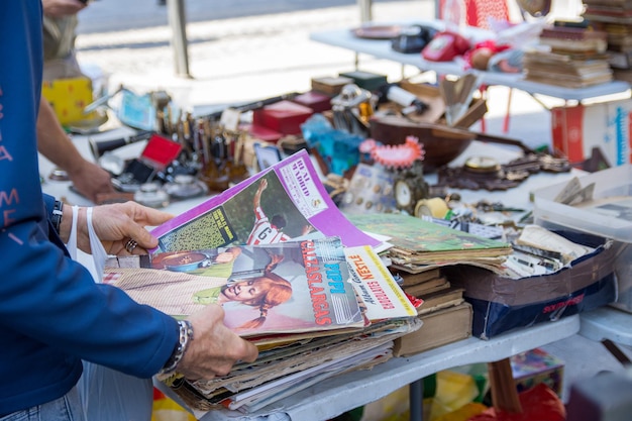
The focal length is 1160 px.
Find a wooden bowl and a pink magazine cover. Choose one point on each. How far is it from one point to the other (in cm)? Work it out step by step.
Wooden bowl: pixel (426, 135), depth ≈ 202.7 cm
Pink magazine cover: pixel (251, 286), depth ≈ 129.8 cm
Difference across the image ≈ 34.2 cm
Depth difference = 202.7 - 129.8 = 72.9 cm
Straight-line distance = √(difference across the image² + depth difference²) = √(34.2² + 72.9²) = 80.5 cm
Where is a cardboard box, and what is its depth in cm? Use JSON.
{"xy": [538, 291], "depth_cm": 141.3}
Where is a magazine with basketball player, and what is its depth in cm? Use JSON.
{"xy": [264, 213], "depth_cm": 145.2}
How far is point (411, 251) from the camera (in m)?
1.382
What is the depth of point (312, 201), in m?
1.486
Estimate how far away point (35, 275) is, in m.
1.129
